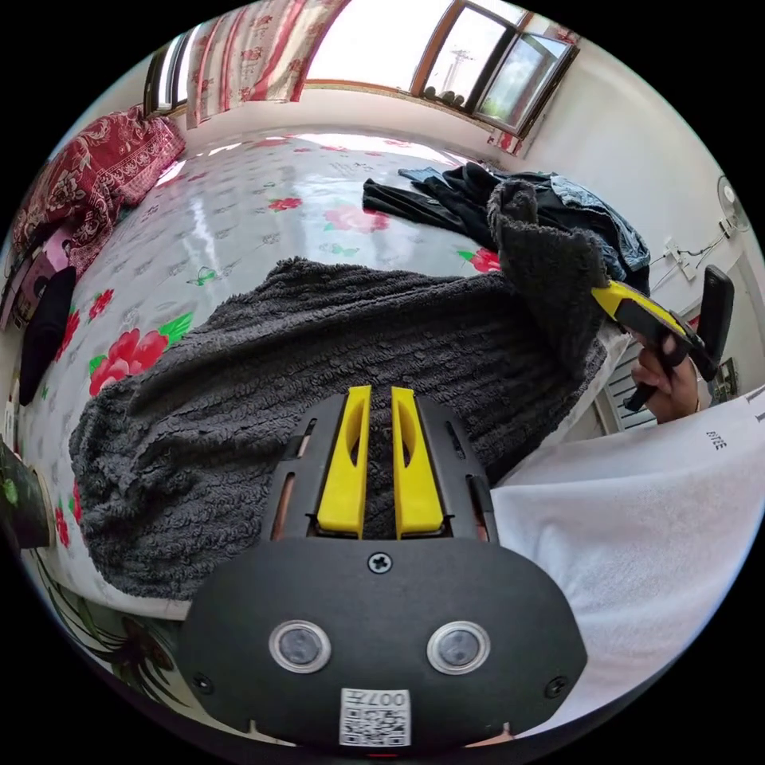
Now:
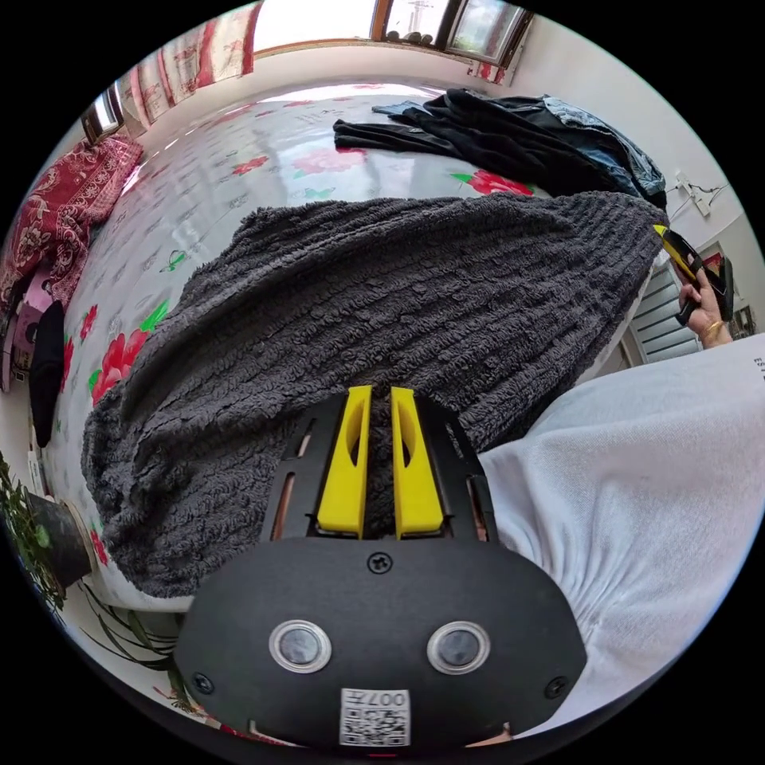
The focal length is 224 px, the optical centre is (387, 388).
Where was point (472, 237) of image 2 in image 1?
[467, 314]
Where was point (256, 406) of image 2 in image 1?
[271, 431]
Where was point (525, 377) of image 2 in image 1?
[498, 434]
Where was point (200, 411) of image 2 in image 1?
[218, 427]
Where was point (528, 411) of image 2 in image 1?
[499, 462]
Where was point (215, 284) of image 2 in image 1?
[248, 316]
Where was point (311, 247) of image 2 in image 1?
[339, 308]
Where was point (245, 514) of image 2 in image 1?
[248, 526]
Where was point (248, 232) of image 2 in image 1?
[283, 276]
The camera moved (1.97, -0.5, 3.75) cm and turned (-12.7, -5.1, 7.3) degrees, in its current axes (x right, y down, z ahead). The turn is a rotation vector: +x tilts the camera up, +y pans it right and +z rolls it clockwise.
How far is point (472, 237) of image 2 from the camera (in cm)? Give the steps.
Match in image 1: (467, 314)
Lens distortion: too large to triangulate
Depth ≈ 20.3 cm
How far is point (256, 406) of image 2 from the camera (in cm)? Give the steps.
Match in image 1: (271, 431)
Lens distortion: too large to triangulate
Depth ≈ 15.1 cm
